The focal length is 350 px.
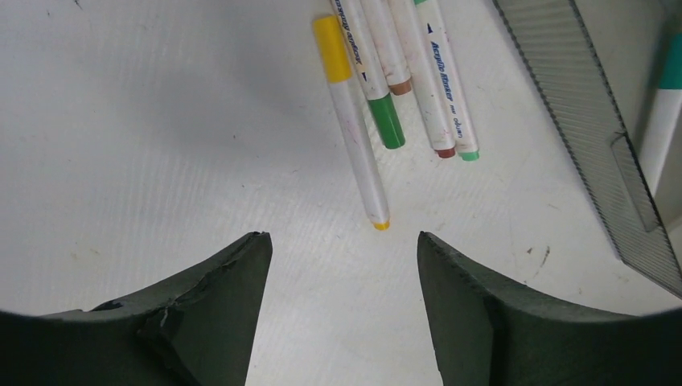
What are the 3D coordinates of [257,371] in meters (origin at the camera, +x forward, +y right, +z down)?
(0.253, -0.064, 0.127)

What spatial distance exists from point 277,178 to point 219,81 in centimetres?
5.9

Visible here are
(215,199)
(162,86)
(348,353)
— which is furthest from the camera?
(348,353)

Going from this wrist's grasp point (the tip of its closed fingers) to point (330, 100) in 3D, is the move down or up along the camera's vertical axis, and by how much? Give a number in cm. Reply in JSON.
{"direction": "up", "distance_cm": 7.2}

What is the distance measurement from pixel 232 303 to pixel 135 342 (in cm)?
4.6

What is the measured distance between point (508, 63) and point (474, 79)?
0.022 meters

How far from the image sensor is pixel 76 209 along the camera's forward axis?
0.617 feet

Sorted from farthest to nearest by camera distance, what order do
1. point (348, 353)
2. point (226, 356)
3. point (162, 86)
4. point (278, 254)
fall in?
point (348, 353), point (278, 254), point (162, 86), point (226, 356)

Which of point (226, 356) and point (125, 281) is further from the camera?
point (125, 281)

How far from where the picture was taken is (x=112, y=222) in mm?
194

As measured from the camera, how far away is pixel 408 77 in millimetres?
185

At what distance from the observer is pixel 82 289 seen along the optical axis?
0.676 feet

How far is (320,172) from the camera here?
0.206 metres

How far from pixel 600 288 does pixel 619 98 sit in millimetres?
157

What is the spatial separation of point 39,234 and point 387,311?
0.717 ft

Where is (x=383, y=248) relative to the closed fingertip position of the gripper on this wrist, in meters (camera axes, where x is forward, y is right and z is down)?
(0.084, 0.026, 0.015)

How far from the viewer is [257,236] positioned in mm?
135

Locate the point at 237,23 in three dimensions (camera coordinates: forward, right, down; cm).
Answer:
(17.0, -5.3, -8.5)

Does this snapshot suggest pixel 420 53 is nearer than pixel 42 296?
Yes

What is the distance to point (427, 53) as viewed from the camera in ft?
0.592

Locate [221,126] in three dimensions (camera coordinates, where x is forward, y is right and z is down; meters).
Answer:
(0.186, -0.066, -0.038)

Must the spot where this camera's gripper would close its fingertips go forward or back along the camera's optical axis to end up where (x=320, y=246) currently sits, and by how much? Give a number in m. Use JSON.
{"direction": "forward", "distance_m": 0.075}

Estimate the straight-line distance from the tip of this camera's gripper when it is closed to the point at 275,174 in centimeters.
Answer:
7.2

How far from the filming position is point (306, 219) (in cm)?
21.5

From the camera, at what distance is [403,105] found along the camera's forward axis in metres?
0.200

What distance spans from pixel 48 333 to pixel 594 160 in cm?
25.1

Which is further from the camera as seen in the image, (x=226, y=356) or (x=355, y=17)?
(x=355, y=17)
